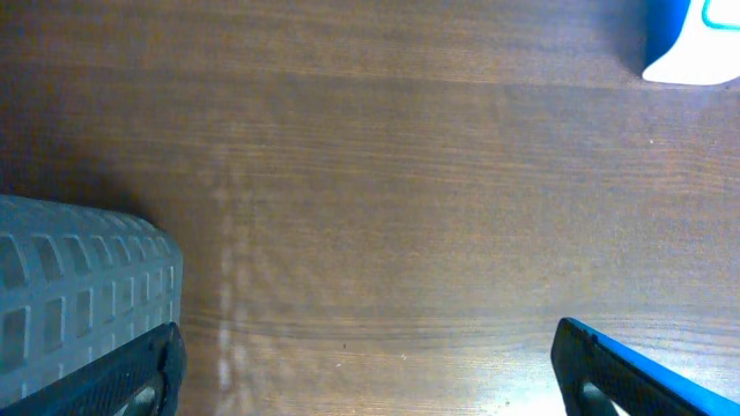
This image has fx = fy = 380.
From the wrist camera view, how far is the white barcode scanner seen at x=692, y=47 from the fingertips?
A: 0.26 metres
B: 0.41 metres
B: 0.41 metres
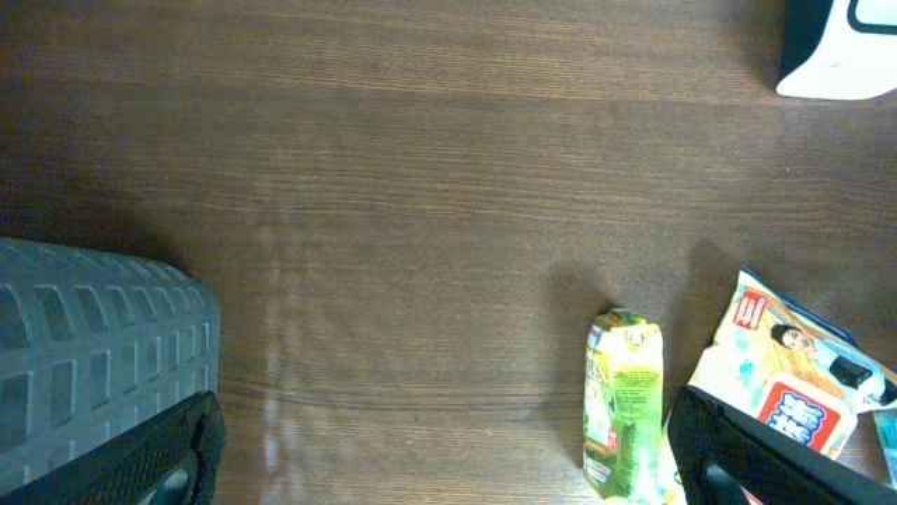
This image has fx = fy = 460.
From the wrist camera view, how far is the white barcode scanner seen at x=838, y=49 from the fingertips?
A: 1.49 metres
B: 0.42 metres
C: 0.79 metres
B: 0.42 metres
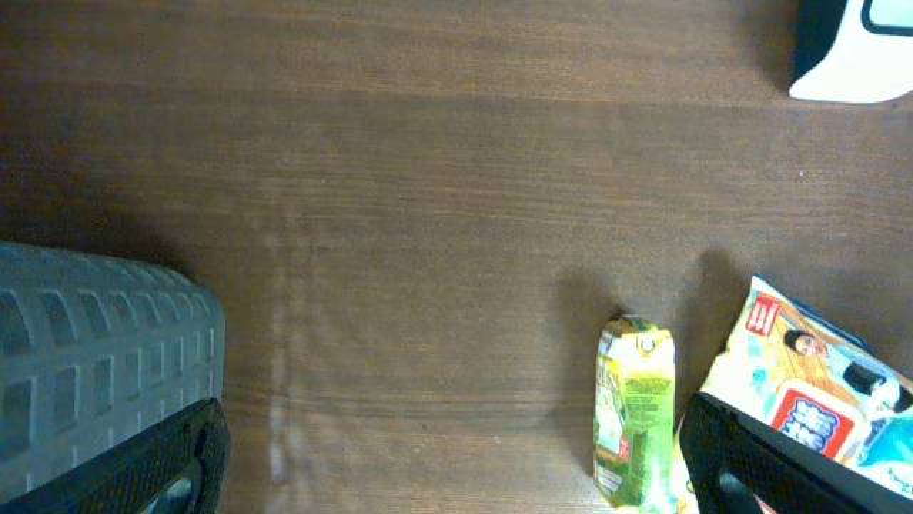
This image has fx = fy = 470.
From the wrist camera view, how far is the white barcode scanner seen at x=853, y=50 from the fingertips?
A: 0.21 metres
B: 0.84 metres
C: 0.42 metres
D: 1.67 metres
C: 0.42 metres
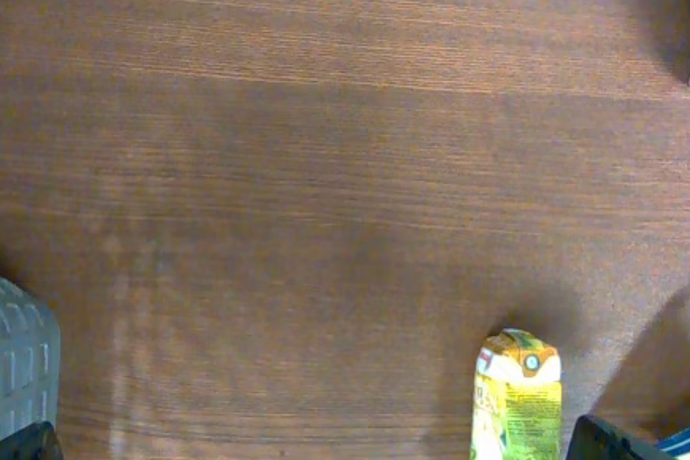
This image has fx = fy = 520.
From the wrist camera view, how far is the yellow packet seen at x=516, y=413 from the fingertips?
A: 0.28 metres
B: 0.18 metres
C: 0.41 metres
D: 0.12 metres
A: 0.28 metres
